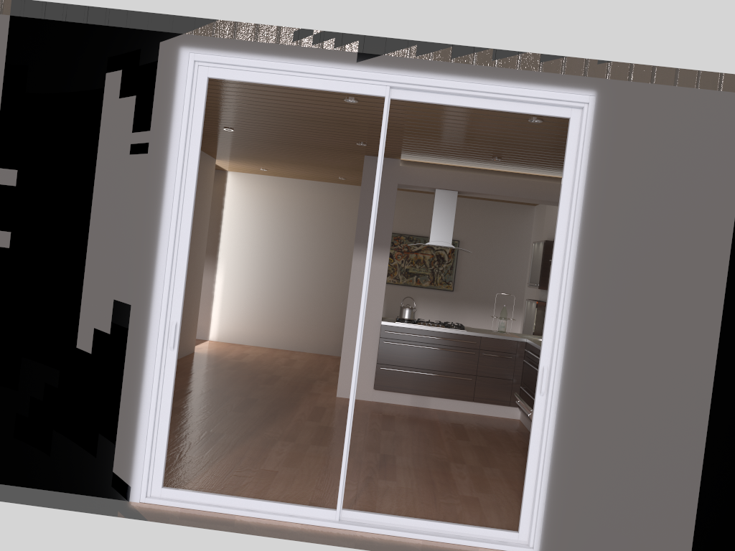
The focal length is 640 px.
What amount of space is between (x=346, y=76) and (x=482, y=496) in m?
2.95

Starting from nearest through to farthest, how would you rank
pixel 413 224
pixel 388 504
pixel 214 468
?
pixel 388 504 → pixel 214 468 → pixel 413 224

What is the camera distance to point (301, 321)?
10.0 meters

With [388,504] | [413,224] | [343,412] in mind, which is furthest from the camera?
[413,224]

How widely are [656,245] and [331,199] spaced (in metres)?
6.89

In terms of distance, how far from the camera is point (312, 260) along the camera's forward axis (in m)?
10.0

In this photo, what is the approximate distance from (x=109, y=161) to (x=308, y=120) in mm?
2263

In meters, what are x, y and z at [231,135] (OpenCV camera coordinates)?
(-1.44, -1.49, 6.75)

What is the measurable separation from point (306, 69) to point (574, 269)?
188 cm

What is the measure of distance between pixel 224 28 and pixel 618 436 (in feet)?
10.5

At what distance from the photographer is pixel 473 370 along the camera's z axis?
6953 mm

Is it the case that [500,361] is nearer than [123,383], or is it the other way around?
[123,383]

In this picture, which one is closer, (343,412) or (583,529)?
(583,529)

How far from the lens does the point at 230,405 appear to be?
6149 mm

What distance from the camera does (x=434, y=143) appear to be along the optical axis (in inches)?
232

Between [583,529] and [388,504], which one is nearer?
[583,529]

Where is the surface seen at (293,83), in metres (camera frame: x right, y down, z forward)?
(-0.42, -1.09, 3.63)

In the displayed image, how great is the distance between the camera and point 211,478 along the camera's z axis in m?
4.19

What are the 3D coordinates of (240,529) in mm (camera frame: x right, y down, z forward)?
(-727, 1460, 3652)

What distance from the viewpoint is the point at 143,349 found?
3.66 metres

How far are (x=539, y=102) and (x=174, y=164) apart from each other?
6.90 feet

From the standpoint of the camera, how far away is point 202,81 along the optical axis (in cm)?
365

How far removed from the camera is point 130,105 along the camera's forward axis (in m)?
3.63
